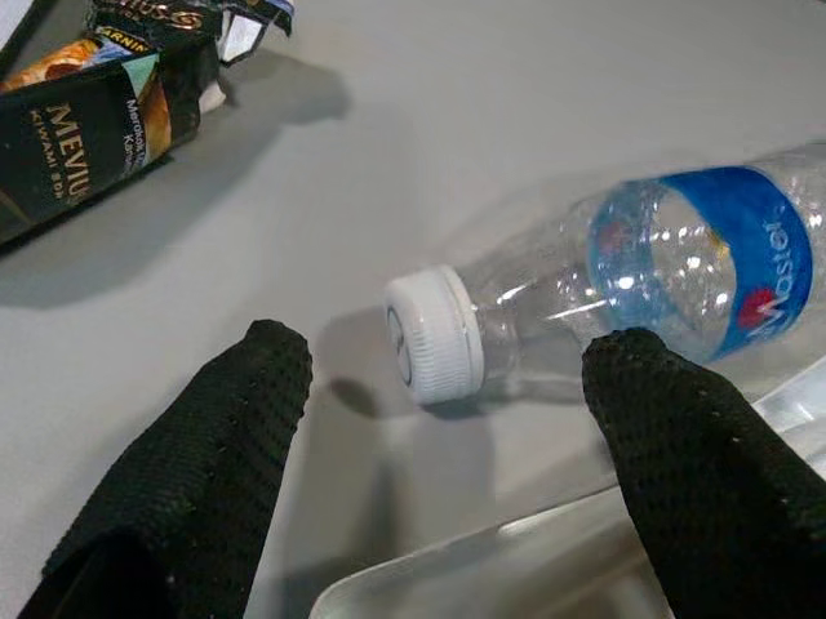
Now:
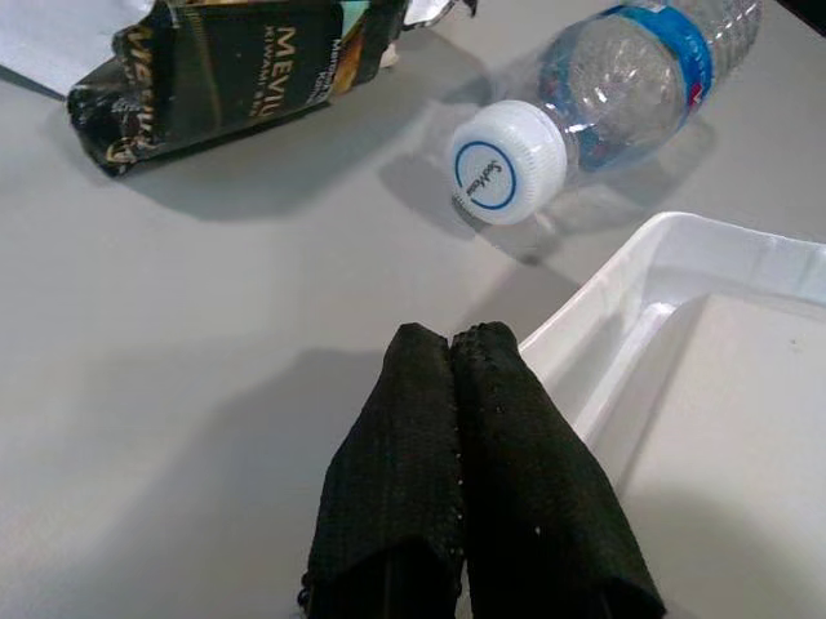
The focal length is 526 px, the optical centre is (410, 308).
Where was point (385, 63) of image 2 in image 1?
[209, 106]
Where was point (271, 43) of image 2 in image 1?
[43, 125]
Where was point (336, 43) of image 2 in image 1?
[131, 104]
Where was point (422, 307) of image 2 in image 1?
hidden
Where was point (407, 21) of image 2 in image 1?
[226, 57]
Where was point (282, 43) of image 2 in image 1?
[58, 122]
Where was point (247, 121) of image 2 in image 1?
[63, 202]
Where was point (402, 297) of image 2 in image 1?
hidden
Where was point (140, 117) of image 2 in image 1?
out of view
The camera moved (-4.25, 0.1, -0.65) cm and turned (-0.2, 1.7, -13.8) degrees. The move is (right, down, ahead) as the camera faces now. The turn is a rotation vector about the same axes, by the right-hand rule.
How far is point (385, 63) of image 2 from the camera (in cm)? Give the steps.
In image 1: (209, 106)
Lens distortion: small
Corrected for the turn = (209, 106) rotated by (0.2, -1.7, 13.8) degrees = (246, 57)
Shift in x = 246 − 385 = -139 px
Pixels from centre = 246 − 410 = -164 px
Depth = (focal length × move right − pixels from centre × move ahead) ÷ shift = (526 × (-4.25) − (-164) × (-0.65)) ÷ (-139) = (-2235.5 − 106.6) ÷ (-139) = -2342.1 ÷ (-139) = 16.8 cm
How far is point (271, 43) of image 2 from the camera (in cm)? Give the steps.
In image 1: (43, 125)
Lens distortion: small
Corrected for the turn = (43, 125) rotated by (0.2, -1.7, 13.8) degrees = (75, 33)
Shift in x = 75 − 271 = -196 px
Pixels from centre = 75 − 410 = -335 px
Depth = (focal length × move right − pixels from centre × move ahead) ÷ shift = (526 × (-4.25) − (-335) × (-0.65)) ÷ (-196) = (-2235.5 − 217.75) ÷ (-196) = -2453.25 ÷ (-196) = 12.5 cm
